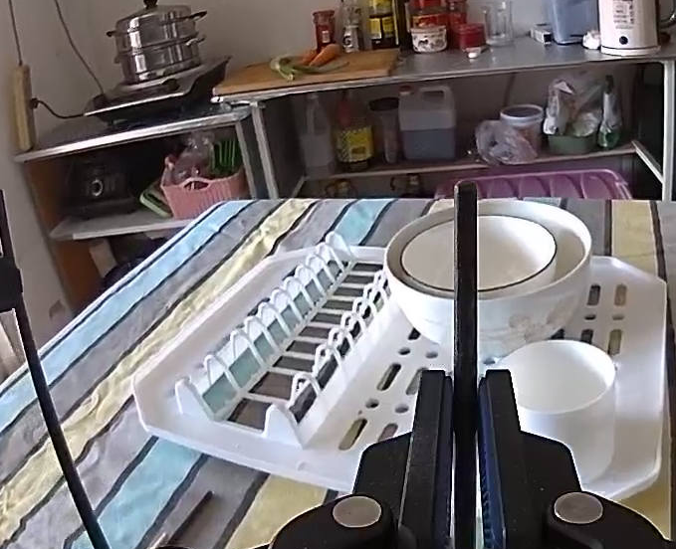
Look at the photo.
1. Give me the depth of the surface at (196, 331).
54.6 cm
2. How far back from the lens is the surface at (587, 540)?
6.9 cm
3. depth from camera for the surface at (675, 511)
29.2 cm
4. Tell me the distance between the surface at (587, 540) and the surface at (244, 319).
50.3 cm
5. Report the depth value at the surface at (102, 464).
42.6 cm
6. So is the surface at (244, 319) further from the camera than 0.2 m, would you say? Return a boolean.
True
